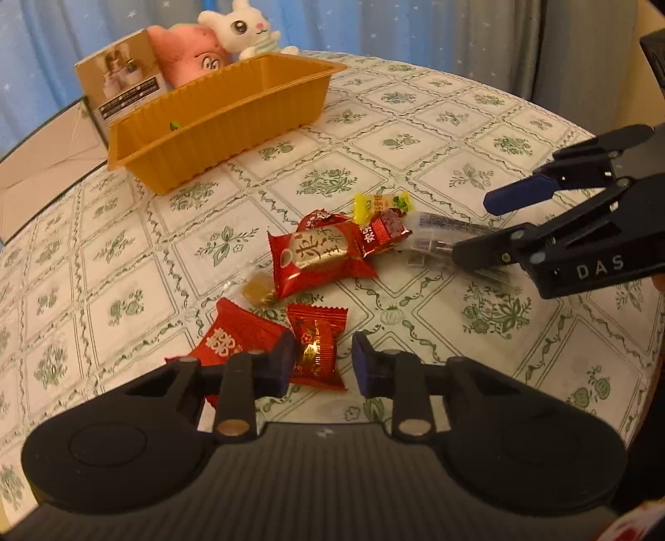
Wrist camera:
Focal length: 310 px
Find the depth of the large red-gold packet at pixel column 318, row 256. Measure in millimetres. 184
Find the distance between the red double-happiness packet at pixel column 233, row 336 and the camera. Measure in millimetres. 159
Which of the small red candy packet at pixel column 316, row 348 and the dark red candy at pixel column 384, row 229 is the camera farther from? dark red candy
